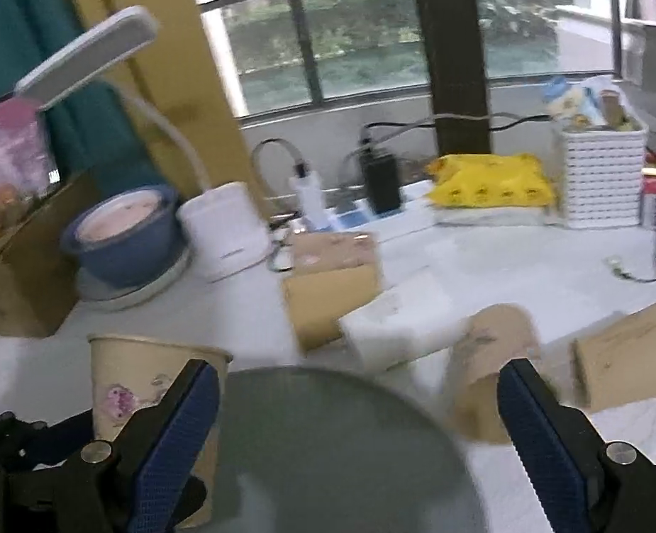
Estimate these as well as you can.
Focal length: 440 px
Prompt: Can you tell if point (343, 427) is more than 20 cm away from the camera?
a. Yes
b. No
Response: a.

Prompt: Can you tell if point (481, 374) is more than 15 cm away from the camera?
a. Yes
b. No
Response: a.

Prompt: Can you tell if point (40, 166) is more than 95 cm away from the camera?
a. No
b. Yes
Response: a.

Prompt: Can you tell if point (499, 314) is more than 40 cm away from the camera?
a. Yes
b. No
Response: b.

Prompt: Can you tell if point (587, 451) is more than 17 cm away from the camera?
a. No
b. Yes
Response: a.

